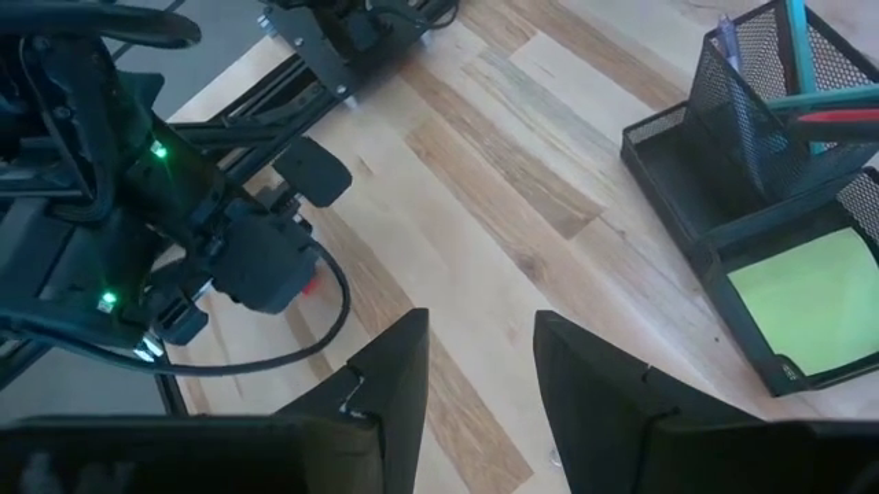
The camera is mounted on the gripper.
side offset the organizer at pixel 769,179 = Right by 0.20 m.
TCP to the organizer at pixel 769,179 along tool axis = 0.18 m.
